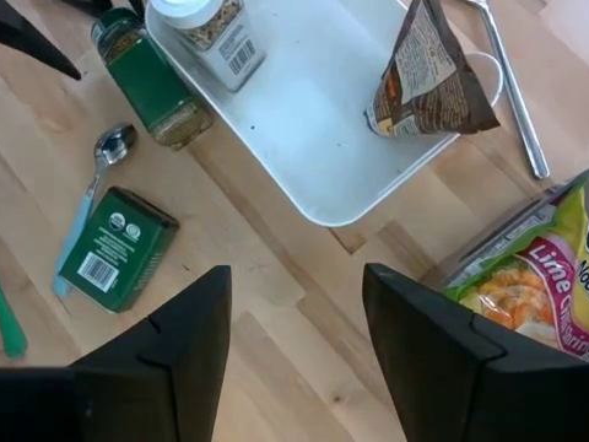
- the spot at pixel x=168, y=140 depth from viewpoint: 12 in
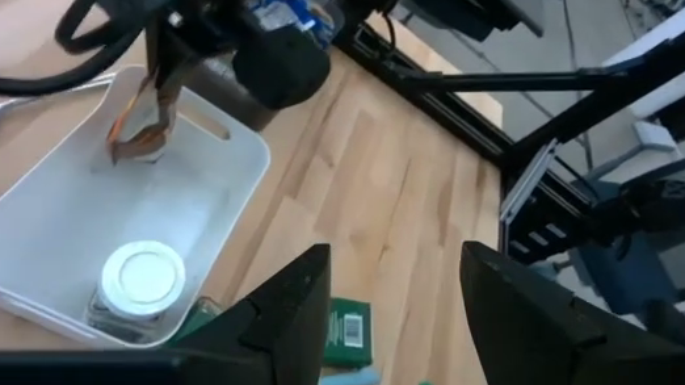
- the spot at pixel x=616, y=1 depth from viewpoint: 198 in
